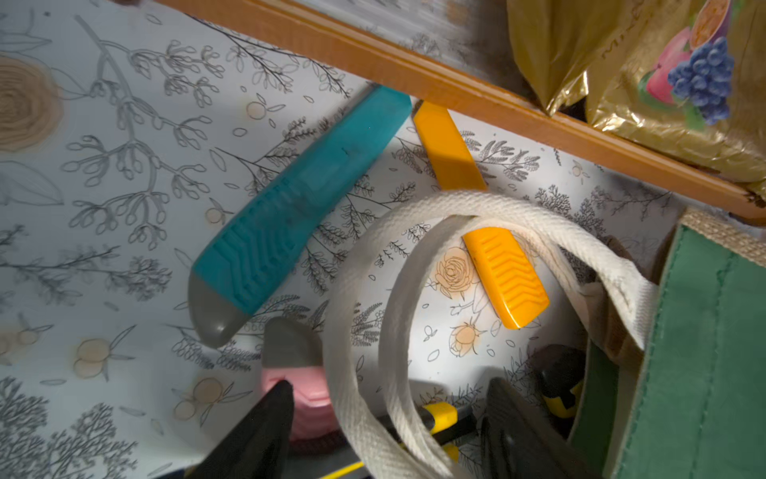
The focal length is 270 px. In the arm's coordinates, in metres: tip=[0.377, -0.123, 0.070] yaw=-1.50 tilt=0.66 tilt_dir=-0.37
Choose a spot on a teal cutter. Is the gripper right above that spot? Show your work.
Teal cutter: pixel (245, 263)
Where the gripper would land: (356, 349)
Offset right in the image ≈ -0.053 m
Offset up in the image ≈ 0.043 m
Image right, in the arm's axes = (cos(yaw), sin(yaw)) = (cos(-1.50), sin(-1.50)) = (0.071, -0.997)
Image up, in the arm's axes = (-sin(yaw), cos(yaw)) = (0.997, 0.071)
Move = offset right × image right + offset up × image up = -0.053 × (0.071, -0.997) + 0.043 × (0.997, 0.071) = (0.039, 0.056) m
Target = tip + move = (0.377, -0.123) + (0.039, 0.056) = (0.416, -0.067) m
Distance to move = √(0.039² + 0.056²) = 0.068 m
Lined up (within 0.02 m)? 0.068 ≥ 0.02, so no
